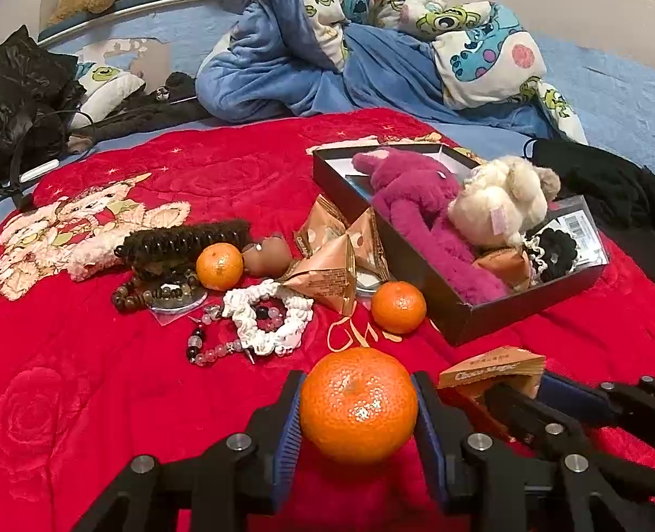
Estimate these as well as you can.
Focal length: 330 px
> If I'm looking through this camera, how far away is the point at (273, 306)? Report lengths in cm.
Close to 24.1 centimetres.
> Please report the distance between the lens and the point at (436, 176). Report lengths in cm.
28.0 centimetres.
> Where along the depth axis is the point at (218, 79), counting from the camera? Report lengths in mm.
732 millimetres, roughly.
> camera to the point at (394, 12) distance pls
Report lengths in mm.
About 920 millimetres.
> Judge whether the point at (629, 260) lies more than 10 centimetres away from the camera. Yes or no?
yes
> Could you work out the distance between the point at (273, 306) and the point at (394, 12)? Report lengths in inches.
Looks like 47.1 inches.
